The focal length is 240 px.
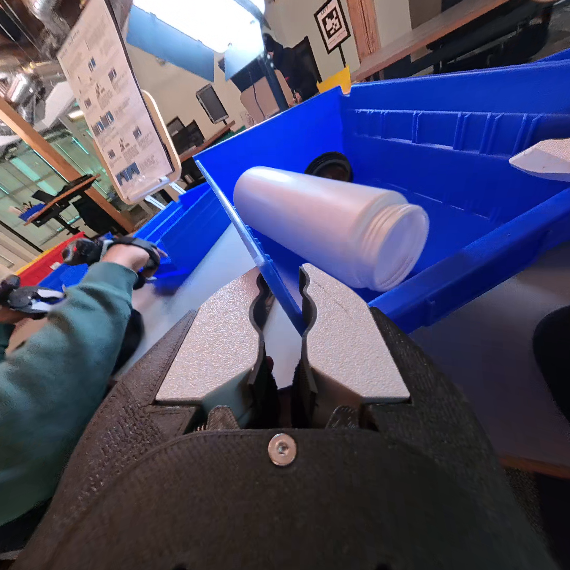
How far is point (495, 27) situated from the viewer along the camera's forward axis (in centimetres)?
118.6

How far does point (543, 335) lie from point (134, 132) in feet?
3.18

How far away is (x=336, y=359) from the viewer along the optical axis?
73 mm

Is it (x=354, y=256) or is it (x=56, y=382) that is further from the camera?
(x=56, y=382)

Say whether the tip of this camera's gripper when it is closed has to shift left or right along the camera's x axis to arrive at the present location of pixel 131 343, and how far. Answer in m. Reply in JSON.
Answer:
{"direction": "left", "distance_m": 0.269}

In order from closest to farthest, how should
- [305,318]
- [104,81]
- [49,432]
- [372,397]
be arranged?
1. [372,397]
2. [305,318]
3. [49,432]
4. [104,81]

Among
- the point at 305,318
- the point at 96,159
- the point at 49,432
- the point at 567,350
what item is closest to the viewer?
the point at 305,318

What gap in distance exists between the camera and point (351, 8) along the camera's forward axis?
1904mm

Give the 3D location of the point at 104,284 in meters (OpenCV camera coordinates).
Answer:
(-0.276, -0.001, 0.366)

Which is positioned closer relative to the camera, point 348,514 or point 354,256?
point 348,514

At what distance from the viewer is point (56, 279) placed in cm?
89.2

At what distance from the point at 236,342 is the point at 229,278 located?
0.38 meters

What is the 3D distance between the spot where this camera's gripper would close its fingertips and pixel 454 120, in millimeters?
195

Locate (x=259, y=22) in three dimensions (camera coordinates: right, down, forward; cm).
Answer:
(-5.8, -59.6, 54.4)

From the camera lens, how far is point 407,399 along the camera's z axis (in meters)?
0.06

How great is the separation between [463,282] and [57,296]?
3.396 feet

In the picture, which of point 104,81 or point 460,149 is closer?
point 460,149

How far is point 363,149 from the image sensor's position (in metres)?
0.31

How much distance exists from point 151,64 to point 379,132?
5921 mm

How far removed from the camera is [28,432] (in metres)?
0.26

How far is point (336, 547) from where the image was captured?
0.04 metres

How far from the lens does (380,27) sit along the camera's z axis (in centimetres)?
459.6

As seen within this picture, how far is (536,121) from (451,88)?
0.227ft

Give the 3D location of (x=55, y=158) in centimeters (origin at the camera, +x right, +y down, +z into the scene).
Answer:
(-369.7, -203.1, 384.5)

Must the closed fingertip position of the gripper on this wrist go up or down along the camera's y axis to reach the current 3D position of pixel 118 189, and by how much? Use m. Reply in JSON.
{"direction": "up", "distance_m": 0.327}

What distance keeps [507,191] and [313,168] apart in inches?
7.77

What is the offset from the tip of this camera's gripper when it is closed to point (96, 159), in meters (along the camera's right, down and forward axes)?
(-3.843, -2.560, 4.744)
